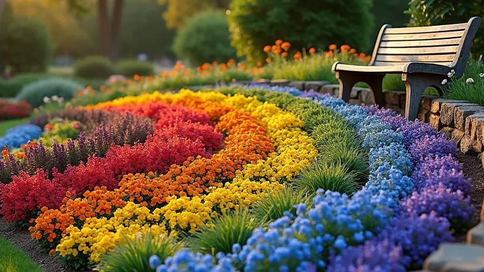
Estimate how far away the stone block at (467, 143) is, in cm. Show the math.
Edges: (463, 134), (463, 153)
Actual span ≈ 17.2 cm
Apparent span = 153 − 134 = 19 px
Focal length ≈ 530 px
Distance = focal length × actual span ÷ apparent span = 530 × 17.2 ÷ 19 = 479.8 cm
